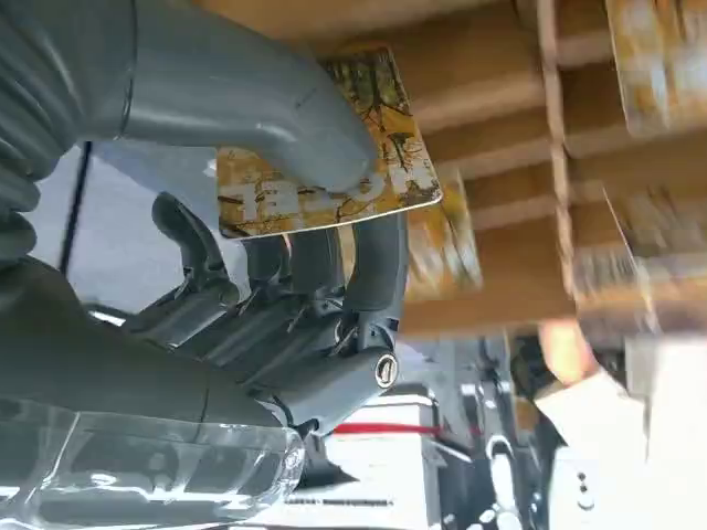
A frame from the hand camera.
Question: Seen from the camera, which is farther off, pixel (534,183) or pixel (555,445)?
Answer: pixel (555,445)

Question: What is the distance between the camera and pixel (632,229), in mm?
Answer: 154

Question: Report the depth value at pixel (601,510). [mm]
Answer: 1708

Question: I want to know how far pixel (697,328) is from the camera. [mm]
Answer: 191

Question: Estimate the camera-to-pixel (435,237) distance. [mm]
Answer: 193

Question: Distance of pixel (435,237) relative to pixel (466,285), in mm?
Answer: 23

